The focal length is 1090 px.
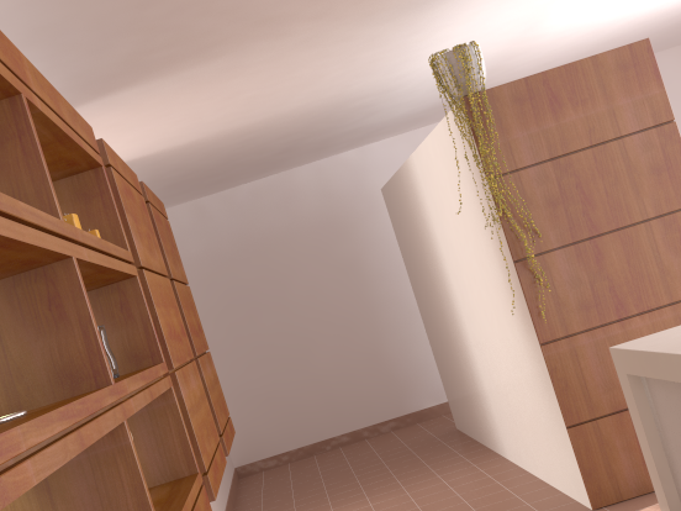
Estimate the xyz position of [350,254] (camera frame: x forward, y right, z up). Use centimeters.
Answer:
(984, 9, 0)

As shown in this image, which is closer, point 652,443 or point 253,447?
point 652,443

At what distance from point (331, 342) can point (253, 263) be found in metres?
0.99

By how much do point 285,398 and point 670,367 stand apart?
6.32 metres

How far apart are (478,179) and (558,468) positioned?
59.5 inches

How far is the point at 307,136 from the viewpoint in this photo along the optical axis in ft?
27.1

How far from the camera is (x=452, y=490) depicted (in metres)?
6.47

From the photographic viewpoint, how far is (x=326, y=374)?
9.76 metres

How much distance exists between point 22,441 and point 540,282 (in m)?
4.06

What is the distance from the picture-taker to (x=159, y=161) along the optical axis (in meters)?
7.19

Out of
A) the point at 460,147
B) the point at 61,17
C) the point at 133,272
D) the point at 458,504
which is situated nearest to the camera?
the point at 133,272

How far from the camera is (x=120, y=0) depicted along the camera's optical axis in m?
3.78

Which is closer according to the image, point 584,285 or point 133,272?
point 133,272

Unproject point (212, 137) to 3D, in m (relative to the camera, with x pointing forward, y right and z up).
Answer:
(6.99, -0.82, 0.75)

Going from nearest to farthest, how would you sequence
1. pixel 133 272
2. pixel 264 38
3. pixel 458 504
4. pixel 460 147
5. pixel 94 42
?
pixel 133 272
pixel 94 42
pixel 264 38
pixel 460 147
pixel 458 504

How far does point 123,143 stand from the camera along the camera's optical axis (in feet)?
20.5

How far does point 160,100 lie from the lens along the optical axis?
548cm

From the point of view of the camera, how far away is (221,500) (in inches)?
295

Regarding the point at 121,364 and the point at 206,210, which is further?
the point at 206,210

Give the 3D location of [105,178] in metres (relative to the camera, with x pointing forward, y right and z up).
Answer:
(3.19, -0.69, 0.23)

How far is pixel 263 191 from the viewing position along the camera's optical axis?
32.2 feet

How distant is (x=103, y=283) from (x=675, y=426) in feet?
6.96

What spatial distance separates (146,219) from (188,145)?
2909 mm
